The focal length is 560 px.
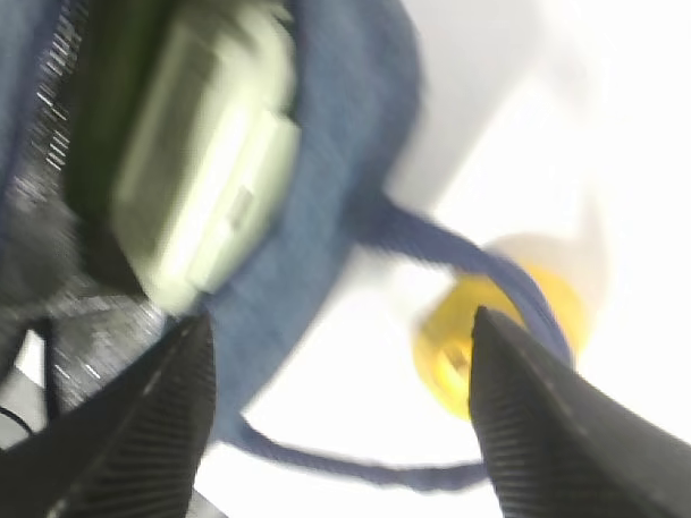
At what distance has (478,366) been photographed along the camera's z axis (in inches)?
4.51

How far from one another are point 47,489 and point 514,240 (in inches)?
8.41

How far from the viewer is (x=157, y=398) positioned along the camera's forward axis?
0.292 ft

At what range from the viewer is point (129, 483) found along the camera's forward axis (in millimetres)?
78

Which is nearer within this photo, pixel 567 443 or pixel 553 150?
pixel 567 443

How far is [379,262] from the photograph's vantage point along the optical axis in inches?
12.22

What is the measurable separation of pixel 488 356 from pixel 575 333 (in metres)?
0.15

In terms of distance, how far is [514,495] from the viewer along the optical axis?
0.10m

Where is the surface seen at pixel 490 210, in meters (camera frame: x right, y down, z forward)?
(0.065, -0.022, 0.250)

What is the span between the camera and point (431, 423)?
1.029 feet

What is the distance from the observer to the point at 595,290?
0.740 feet

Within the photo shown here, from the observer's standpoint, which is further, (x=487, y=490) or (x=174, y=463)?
(x=487, y=490)

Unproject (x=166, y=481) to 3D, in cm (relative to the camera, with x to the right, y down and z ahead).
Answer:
(-3.0, 3.7, 9.4)

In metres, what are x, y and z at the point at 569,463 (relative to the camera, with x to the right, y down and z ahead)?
(0.030, 0.027, 0.076)

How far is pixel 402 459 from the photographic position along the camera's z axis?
1.107 feet

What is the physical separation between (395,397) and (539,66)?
7.80 inches

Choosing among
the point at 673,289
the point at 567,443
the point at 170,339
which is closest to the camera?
the point at 567,443

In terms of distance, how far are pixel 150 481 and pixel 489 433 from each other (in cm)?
6.2

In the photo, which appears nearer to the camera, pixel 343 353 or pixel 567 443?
pixel 567 443

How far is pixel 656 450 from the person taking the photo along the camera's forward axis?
72 millimetres

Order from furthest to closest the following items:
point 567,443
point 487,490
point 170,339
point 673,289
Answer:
point 487,490
point 673,289
point 170,339
point 567,443

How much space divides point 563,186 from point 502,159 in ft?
0.10

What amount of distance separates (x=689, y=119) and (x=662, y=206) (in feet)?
0.10
